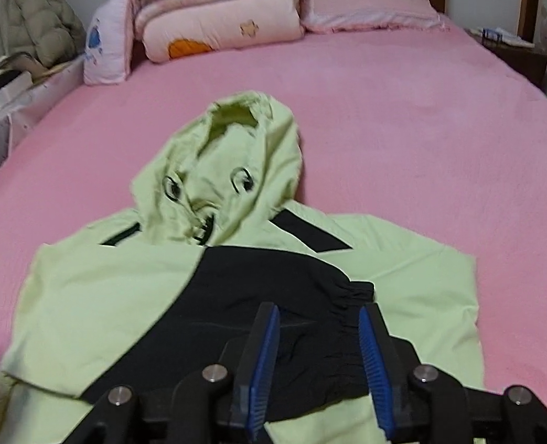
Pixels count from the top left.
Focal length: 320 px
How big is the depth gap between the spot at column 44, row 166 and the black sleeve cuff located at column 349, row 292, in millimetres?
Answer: roughly 392 mm
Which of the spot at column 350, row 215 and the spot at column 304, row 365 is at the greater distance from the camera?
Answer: the spot at column 350, row 215
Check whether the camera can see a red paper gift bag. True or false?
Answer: false
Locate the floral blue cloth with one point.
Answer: can't see any floral blue cloth
